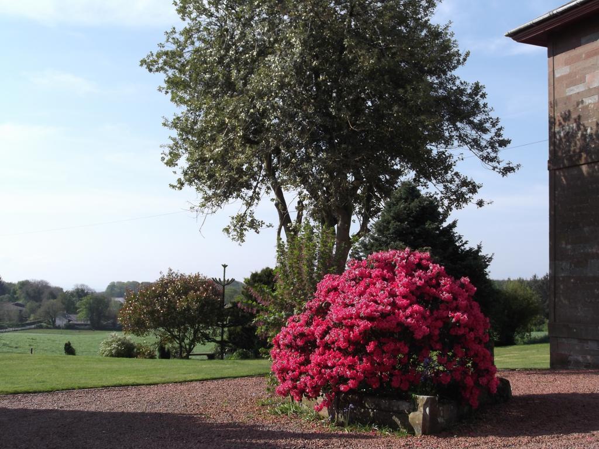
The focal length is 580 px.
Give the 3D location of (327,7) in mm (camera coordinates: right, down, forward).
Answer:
(680, -5315, 14195)

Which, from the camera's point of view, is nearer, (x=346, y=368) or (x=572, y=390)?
(x=346, y=368)

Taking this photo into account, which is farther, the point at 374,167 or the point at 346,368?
the point at 374,167

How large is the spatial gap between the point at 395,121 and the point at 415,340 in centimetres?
810

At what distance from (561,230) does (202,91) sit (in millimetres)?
10332

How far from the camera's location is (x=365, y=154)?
1469 cm

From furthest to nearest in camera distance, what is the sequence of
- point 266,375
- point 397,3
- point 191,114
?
point 191,114
point 397,3
point 266,375

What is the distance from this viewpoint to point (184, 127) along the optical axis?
17.4 metres

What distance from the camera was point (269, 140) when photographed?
14898mm

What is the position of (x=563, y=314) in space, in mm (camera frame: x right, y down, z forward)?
(6144, 2107, 13531)

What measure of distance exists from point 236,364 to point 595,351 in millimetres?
8544

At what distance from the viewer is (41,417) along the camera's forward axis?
803cm

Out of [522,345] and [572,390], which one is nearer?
[572,390]

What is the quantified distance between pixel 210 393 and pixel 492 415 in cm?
468

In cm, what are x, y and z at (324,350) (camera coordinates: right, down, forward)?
(32, 160, 737)

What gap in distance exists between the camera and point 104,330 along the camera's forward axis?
50219 millimetres

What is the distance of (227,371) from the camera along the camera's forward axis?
12.8m

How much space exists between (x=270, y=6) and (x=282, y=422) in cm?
1114

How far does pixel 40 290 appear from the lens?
6600 cm

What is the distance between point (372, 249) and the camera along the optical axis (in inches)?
478

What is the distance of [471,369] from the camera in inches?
287

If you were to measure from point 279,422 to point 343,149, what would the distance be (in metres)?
8.53

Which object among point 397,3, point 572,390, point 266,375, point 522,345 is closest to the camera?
point 572,390
